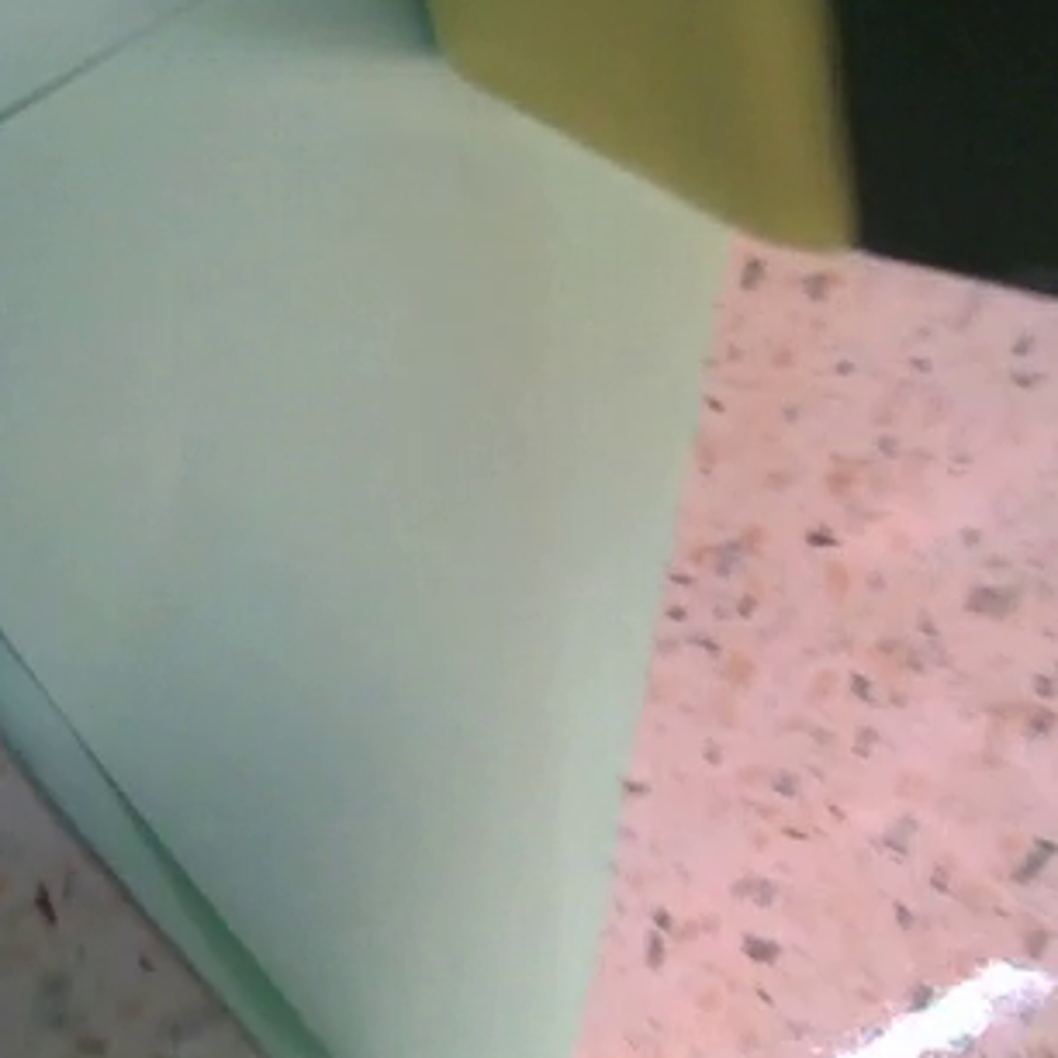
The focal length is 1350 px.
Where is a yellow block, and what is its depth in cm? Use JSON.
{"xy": [651, 15], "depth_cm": 6.3}
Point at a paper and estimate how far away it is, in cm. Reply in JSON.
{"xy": [274, 364], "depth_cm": 8.8}
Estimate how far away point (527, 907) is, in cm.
10.7
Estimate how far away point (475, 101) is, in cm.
9.0
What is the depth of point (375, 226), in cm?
8.9
